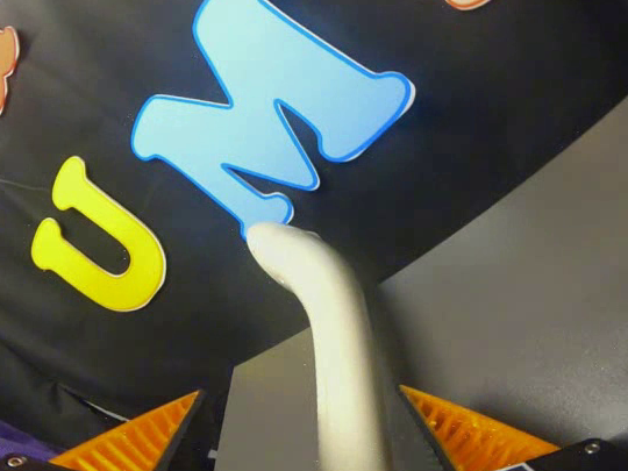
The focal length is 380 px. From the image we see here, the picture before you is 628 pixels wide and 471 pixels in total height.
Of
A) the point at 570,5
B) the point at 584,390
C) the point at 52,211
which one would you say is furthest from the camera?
the point at 52,211

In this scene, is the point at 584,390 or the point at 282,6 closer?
the point at 584,390

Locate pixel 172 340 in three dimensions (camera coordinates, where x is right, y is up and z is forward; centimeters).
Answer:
(-28.1, -24.2, 70.1)

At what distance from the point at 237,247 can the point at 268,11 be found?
1.310ft

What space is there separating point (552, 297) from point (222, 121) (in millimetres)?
458

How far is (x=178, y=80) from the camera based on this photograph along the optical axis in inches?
18.35

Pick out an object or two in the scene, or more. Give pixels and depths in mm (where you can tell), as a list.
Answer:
- silver tube (342, 370)
- black cloth wall (179, 219): 579 mm

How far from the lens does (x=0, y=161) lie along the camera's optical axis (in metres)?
0.560

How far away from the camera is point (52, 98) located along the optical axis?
495mm

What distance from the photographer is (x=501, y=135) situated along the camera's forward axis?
0.442 metres

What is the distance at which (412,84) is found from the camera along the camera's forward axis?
429mm

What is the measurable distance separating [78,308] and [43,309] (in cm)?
11.2

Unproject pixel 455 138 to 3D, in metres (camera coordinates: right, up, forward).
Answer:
(0.184, 0.142, 0.457)

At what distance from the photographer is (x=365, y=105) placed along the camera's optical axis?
45.3 cm

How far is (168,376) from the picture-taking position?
2.438ft

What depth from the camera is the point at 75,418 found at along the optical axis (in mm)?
699

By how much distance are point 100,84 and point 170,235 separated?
307mm

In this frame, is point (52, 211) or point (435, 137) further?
point (52, 211)
